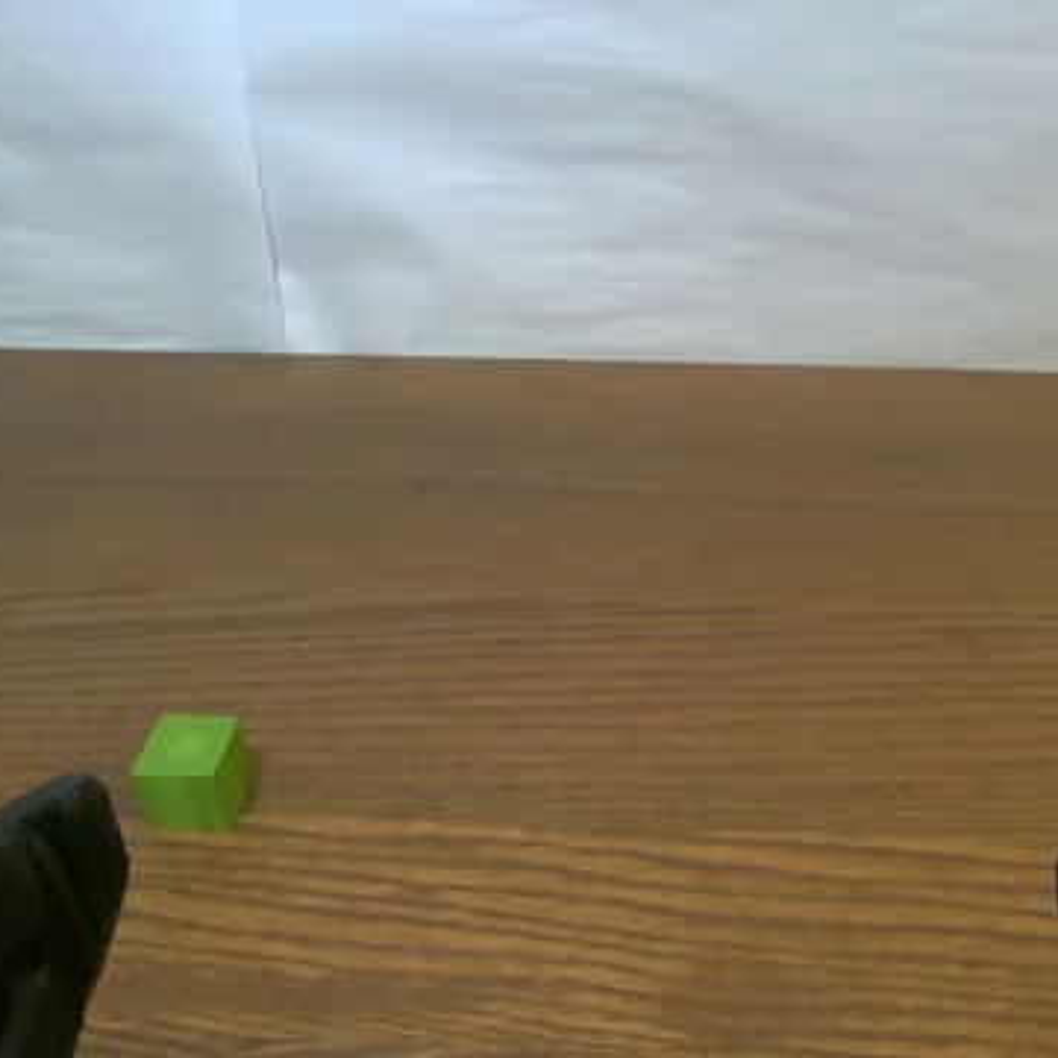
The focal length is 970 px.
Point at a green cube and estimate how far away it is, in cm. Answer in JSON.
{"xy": [195, 765], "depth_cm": 29.7}
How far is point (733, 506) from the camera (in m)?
0.484
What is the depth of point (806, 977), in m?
0.268
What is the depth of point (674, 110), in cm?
55.5
